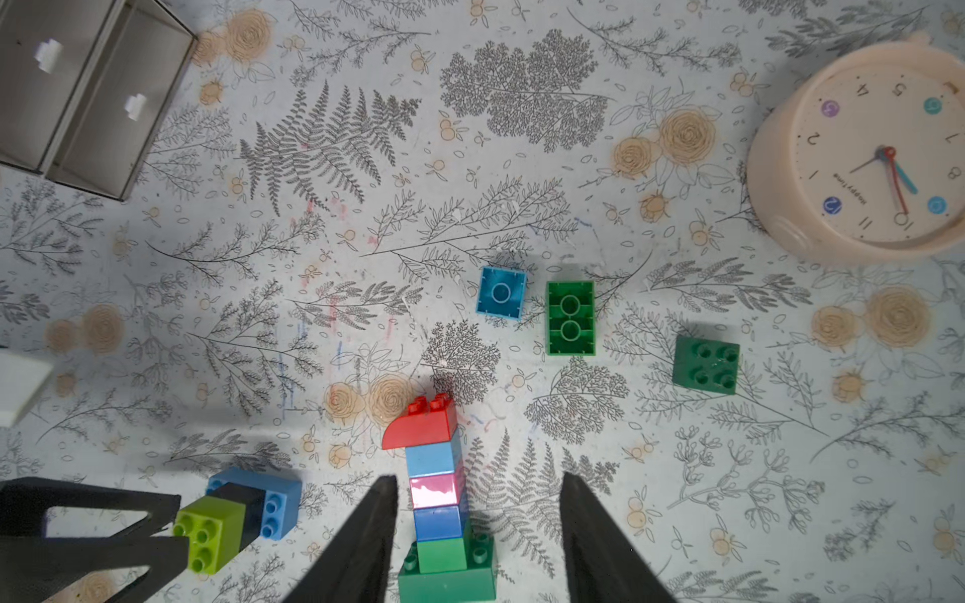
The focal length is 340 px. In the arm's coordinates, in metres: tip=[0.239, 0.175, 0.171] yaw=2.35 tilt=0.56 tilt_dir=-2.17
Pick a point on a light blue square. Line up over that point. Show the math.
Light blue square: at (501, 292)
Where the gripper would land: (504, 393)
Offset right in the image: about -0.002 m
Offset up in the image: about 0.069 m
Image right, in the arm's axes = (cos(yaw), sin(yaw)) = (cos(2.35), sin(2.35)) = (-0.703, 0.711)
Image up, in the arm's axes = (-sin(yaw), cos(yaw)) = (-0.711, -0.703)
Move = offset right * image right + offset up * image up = -0.002 * (-0.703, 0.711) + 0.069 * (-0.711, -0.703) = (-0.048, -0.050) m
Goal = tip + move = (0.239, 0.175) + (-0.048, -0.050) = (0.191, 0.125) m
Length of the move = sqrt((-0.048)^2 + (-0.050)^2) = 0.069 m
Lined up before the move (within 0.02 m)? 0.069 >= 0.02, so no
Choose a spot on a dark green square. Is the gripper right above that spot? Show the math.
Dark green square: at (707, 363)
Where the gripper would land: (504, 393)
Offset right in the image: about 0.134 m
Offset up in the image: about 0.025 m
Image right, in the arm's axes = (cos(yaw), sin(yaw)) = (cos(2.35), sin(2.35)) = (-0.703, 0.711)
Image up, in the arm's axes = (-sin(yaw), cos(yaw)) = (-0.711, -0.703)
Move = offset right * image right + offset up * image up = 0.134 * (-0.703, 0.711) + 0.025 * (-0.711, -0.703) = (-0.112, 0.078) m
Goal = tip + move = (0.239, 0.175) + (-0.112, 0.078) = (0.127, 0.253) m
Length of the move = sqrt((-0.112)^2 + 0.078^2) = 0.136 m
Lined up (within 0.02 m)? 0.136 >= 0.02, so no
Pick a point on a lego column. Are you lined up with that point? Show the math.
Lego column: at (438, 501)
Where the gripper would land: (504, 393)
Offset right in the image: about -0.043 m
Offset up in the image: about -0.062 m
Image right, in the arm's axes = (cos(yaw), sin(yaw)) = (cos(2.35), sin(2.35)) = (-0.703, 0.711)
Image up, in the arm's axes = (-sin(yaw), cos(yaw)) = (-0.711, -0.703)
Move = offset right * image right + offset up * image up = -0.043 * (-0.703, 0.711) + (-0.062) * (-0.711, -0.703) = (0.074, 0.013) m
Goal = tip + move = (0.239, 0.175) + (0.074, 0.013) = (0.313, 0.188) m
Length of the move = sqrt(0.074^2 + 0.013^2) = 0.075 m
Lined up (within 0.02 m)? 0.075 >= 0.02, so no
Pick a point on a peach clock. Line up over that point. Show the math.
Peach clock: at (868, 152)
Where the gripper would land: (504, 393)
Offset right in the image: about 0.228 m
Offset up in the image: about 0.150 m
Image right, in the arm's axes = (cos(yaw), sin(yaw)) = (cos(2.35), sin(2.35)) = (-0.703, 0.711)
Image up, in the arm's axes = (-sin(yaw), cos(yaw)) = (-0.711, -0.703)
Move = offset right * image right + offset up * image up = 0.228 * (-0.703, 0.711) + 0.150 * (-0.711, -0.703) = (-0.267, 0.057) m
Goal = tip + move = (0.239, 0.175) + (-0.267, 0.057) = (-0.028, 0.232) m
Length of the move = sqrt((-0.267)^2 + 0.057^2) = 0.273 m
Lined up before the move (within 0.02 m)? 0.273 >= 0.02, so no
